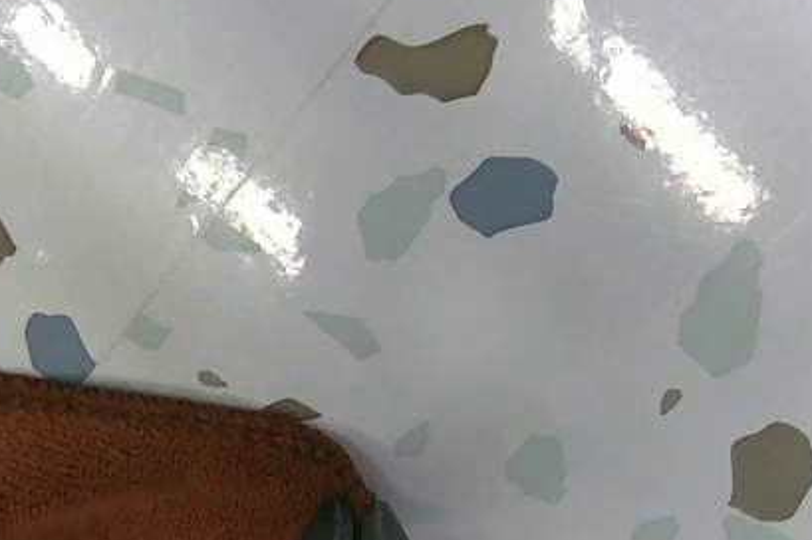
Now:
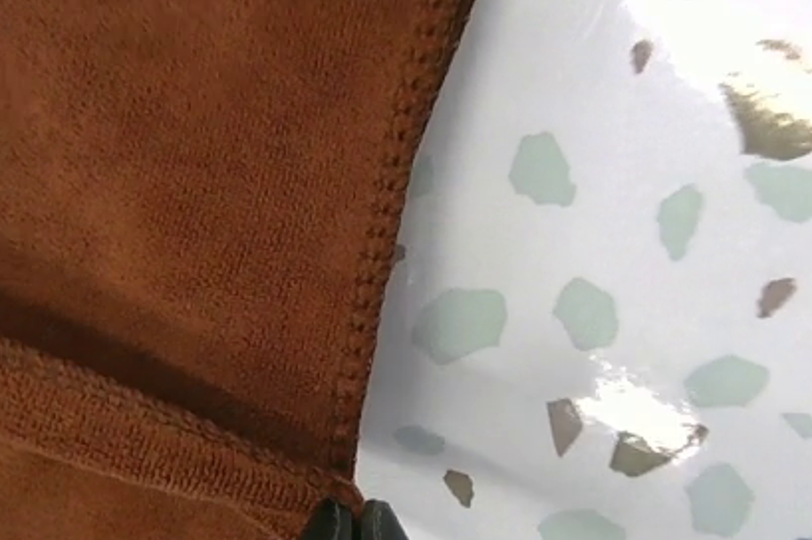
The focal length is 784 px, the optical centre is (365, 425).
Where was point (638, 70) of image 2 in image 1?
[662, 412]
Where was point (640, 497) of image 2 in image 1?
out of view
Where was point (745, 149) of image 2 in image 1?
[731, 503]
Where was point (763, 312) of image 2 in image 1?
out of view
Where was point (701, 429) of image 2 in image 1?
out of view
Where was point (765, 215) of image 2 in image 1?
out of view
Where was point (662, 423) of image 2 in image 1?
out of view
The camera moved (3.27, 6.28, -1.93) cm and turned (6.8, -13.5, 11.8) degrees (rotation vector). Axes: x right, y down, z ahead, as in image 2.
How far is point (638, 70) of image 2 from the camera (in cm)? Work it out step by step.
Same point in image 1: (662, 412)
Lens distortion: small
Corrected for the turn = (662, 412) rotated by (-6.8, 13.5, -11.8) degrees = (897, 420)
Shift in y = 420 - 70 = 350 px
Pixels from centre = 420 - 425 = -5 px
Depth = (focal length · move down - pixels from centre · move ahead) / shift = (784 · 6.28 - (-5) · (-1.93)) / 350 = (4923.52 - 9.65) / 350 = 4913.87 / 350 = 14.0 cm
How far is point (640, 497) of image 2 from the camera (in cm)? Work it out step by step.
Same point in image 1: out of view, so can't triangulate
Estimated depth ≈ 17.5 cm
